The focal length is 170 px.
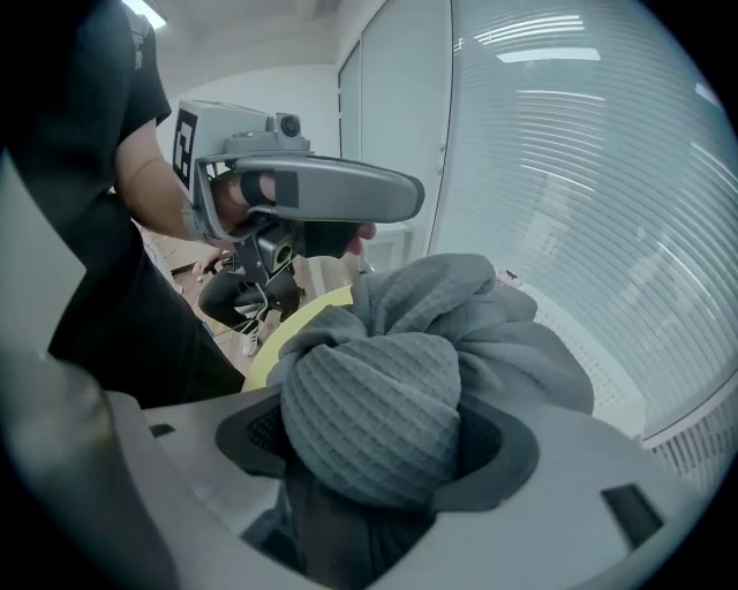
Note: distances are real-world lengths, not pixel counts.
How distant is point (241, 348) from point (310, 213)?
1649 millimetres

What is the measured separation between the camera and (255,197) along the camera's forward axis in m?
0.09

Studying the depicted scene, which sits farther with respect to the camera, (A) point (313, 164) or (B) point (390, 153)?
(B) point (390, 153)

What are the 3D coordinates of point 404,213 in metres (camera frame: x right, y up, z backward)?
(0.016, 0.039, -0.080)

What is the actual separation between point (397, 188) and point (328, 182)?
1.30 inches

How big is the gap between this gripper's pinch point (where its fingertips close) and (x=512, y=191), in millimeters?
652

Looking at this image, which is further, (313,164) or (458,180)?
(458,180)

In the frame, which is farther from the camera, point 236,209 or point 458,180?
point 458,180

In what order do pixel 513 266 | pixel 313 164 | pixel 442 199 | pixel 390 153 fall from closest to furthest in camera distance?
1. pixel 313 164
2. pixel 513 266
3. pixel 442 199
4. pixel 390 153

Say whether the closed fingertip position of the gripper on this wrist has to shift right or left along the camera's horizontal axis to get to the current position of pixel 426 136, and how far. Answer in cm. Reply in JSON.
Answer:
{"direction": "right", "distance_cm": 26.2}

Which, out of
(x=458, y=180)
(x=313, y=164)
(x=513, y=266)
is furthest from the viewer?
(x=458, y=180)

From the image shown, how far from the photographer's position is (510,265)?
490 millimetres

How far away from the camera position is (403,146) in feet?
2.59

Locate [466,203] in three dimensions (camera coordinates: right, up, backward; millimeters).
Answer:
(378, 359, -591)

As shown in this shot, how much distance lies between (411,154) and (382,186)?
98.7cm

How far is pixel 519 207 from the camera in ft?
1.32

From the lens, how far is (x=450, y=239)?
73.5 cm

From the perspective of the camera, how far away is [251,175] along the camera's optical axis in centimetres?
7.9

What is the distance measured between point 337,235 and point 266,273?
66 millimetres

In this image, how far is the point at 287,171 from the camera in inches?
2.85

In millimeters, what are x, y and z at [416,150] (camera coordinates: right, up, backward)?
(232, 719, -708)

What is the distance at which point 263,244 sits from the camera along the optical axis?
11.5 cm

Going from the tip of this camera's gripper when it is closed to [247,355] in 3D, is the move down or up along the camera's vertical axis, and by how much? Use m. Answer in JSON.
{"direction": "down", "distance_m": 0.428}

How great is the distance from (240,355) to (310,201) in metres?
1.64

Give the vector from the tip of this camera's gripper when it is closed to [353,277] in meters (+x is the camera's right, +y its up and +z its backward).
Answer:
(-0.183, 0.247, -1.838)

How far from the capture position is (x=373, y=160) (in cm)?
116.1

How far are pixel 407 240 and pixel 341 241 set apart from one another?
975mm
